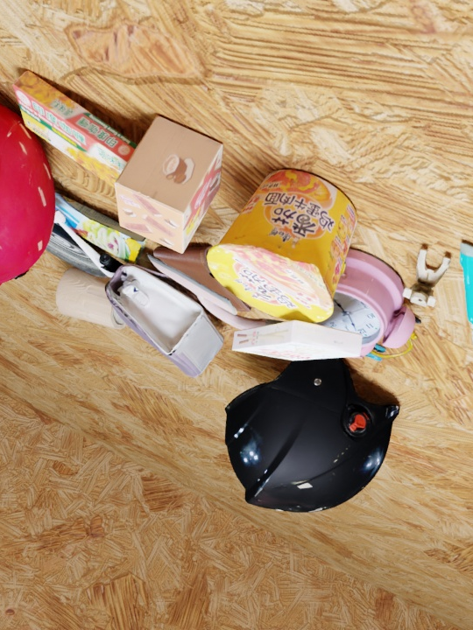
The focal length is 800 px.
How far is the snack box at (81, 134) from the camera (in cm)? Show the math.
Opposite edges: (12, 88), (125, 166)
Actual span across the view ≈ 14.9 cm
Span in the image = √((125 − 12)² + (166 − 88)²) = 137 px
Depth = focal length × actual span / span in the image = 800 × 14.9 / 137 = 87.0 cm
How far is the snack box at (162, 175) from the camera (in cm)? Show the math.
Opposite edges: (194, 130), (141, 236)
Actual span across the view ≈ 12.4 cm
Span in the image = √((194 − 141)² + (236 − 130)²) = 119 px
Depth = focal length × actual span / span in the image = 800 × 12.4 / 119 = 83.4 cm
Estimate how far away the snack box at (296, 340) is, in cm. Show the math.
Opposite edges: (232, 340), (362, 340)
Actual span across the view ≈ 14.5 cm
Span in the image = 362 − 232 = 130 px
Depth = focal length × actual span / span in the image = 800 × 14.5 / 130 = 89.2 cm
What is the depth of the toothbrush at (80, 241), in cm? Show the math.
Opposite edges: (54, 213), (111, 276)
Actual span across the view ≈ 11.7 cm
Span in the image = √((111 − 54)² + (276 − 213)²) = 85 px
Depth = focal length × actual span / span in the image = 800 × 11.7 / 85 = 110.1 cm
